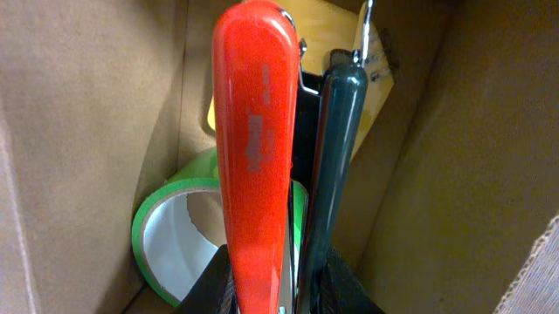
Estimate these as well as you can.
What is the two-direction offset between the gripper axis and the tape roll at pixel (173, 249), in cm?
It's 6.1cm left and 4.8cm down.
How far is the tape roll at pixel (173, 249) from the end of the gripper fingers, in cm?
9.4cm from the fingertips.
